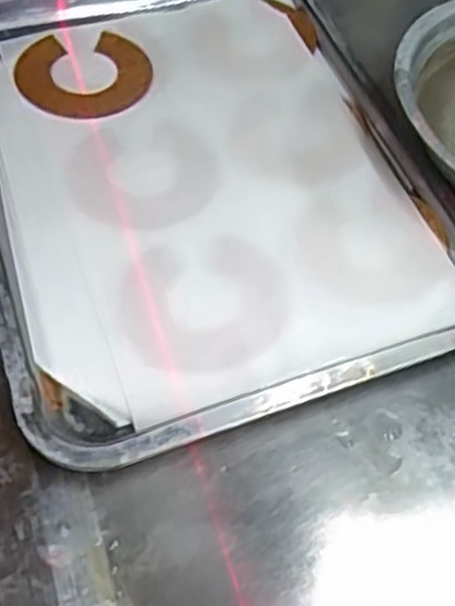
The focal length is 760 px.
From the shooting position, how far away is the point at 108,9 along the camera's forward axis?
529 mm

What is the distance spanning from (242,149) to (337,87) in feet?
0.297

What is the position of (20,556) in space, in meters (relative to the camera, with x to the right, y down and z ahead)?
(-0.085, 0.105, 0.334)

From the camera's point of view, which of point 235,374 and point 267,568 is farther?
point 235,374

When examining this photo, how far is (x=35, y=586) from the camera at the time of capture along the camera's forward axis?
327 millimetres

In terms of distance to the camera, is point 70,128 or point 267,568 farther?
point 70,128

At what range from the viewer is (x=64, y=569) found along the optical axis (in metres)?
0.331

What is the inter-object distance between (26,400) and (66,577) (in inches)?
3.02

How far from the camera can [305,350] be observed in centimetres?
37.5

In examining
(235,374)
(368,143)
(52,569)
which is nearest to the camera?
(52,569)

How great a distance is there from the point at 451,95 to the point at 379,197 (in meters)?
0.098

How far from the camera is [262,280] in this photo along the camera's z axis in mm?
406

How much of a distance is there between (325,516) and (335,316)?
9.9 cm

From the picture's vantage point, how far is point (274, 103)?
48.8 cm

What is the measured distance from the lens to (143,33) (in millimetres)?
528

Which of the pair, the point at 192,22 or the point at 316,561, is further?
the point at 192,22

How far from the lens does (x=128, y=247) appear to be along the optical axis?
424mm

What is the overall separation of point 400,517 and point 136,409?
13.1cm

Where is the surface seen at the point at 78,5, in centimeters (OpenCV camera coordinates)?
(-10.1, -20.4, 52.5)

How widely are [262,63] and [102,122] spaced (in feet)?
0.385

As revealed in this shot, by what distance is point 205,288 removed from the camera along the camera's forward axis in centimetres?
40.3

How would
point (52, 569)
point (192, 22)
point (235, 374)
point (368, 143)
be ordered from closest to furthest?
point (52, 569) → point (235, 374) → point (368, 143) → point (192, 22)

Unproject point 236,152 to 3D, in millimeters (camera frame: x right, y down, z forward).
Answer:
(6, -92, 460)
